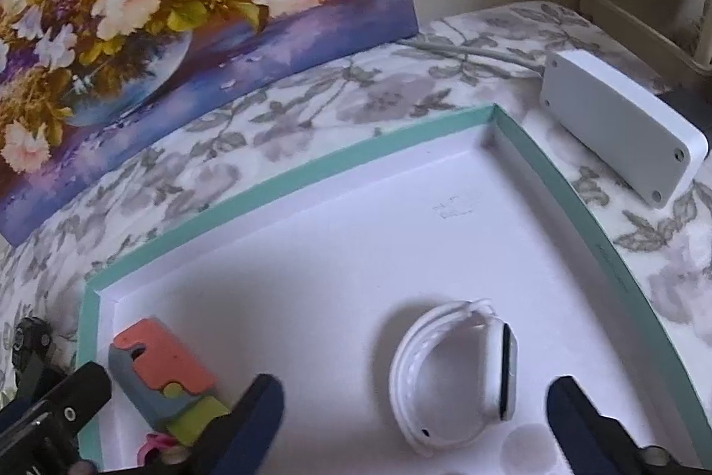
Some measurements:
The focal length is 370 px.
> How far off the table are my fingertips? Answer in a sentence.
The fingertips are 3.5 cm off the table.
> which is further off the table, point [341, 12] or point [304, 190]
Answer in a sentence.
Of point [341, 12] and point [304, 190], point [341, 12] is higher.
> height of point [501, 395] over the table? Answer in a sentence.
Relative to the table, the height of point [501, 395] is 3.6 cm.
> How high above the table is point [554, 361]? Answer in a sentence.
Point [554, 361] is 0.0 cm above the table.
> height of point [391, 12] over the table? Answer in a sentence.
Relative to the table, the height of point [391, 12] is 3.2 cm.
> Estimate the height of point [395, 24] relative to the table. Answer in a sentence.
Relative to the table, the height of point [395, 24] is 1.9 cm.
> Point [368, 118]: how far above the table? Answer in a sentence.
Measured up from the table, point [368, 118] is at 0.0 cm.
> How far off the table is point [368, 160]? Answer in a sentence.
Point [368, 160] is 1.9 cm above the table.
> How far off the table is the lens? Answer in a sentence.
The lens's height over the table is 16.6 cm.
